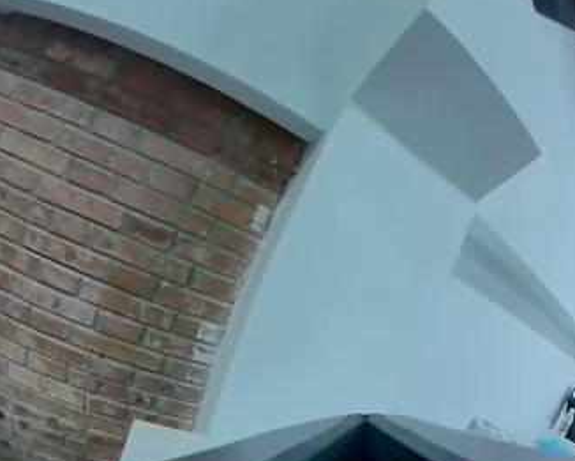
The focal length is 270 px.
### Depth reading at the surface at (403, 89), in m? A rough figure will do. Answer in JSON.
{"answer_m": 0.44}

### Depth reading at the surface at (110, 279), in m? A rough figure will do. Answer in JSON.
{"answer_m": 0.57}

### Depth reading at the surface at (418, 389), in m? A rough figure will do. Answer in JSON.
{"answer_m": 0.75}

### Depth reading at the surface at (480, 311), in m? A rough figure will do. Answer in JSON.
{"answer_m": 0.82}

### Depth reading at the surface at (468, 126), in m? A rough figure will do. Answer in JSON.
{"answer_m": 0.45}

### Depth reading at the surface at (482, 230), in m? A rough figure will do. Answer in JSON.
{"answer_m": 0.65}

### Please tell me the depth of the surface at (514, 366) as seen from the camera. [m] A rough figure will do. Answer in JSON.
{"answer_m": 0.91}

